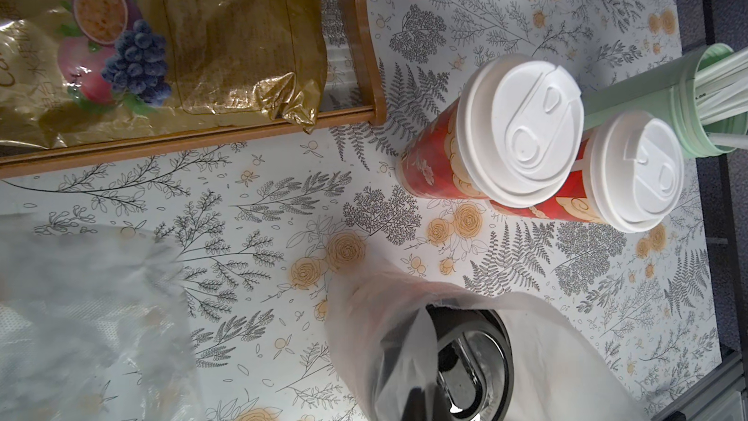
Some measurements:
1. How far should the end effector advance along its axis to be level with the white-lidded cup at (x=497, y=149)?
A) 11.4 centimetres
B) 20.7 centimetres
A
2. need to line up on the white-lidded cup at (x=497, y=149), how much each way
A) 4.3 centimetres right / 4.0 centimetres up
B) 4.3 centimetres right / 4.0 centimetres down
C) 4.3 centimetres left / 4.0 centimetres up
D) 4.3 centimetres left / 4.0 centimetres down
A
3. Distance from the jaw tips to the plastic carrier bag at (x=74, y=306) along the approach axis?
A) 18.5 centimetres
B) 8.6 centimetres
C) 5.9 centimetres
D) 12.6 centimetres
D
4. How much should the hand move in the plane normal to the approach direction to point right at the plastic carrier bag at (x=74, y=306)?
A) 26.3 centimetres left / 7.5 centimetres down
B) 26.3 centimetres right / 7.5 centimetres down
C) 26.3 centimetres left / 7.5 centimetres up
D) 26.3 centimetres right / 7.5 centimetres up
A
